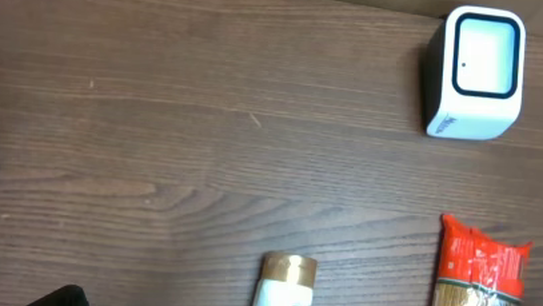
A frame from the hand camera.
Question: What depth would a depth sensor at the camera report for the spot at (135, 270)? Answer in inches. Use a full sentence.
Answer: The distance from the camera to the spot at (135, 270) is 16.3 inches.

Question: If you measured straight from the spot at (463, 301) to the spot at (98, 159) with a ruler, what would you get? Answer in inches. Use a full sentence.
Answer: Measured point to point, the spot at (463, 301) and the spot at (98, 159) are 15.1 inches apart.

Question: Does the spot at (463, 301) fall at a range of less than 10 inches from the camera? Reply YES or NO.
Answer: NO.

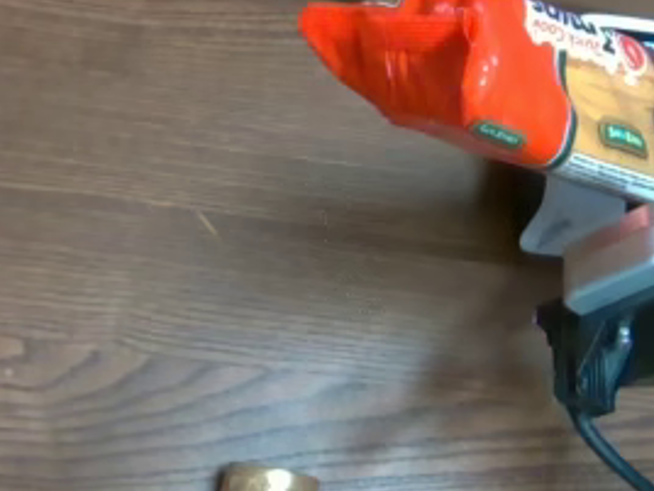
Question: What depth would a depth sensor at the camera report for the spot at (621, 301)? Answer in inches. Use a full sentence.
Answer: The distance from the camera to the spot at (621, 301) is 10.5 inches.

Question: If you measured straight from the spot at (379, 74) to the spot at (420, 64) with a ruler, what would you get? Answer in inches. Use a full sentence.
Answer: Measured point to point, the spot at (379, 74) and the spot at (420, 64) are 0.6 inches apart.

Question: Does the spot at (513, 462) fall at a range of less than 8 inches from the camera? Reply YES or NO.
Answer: NO.

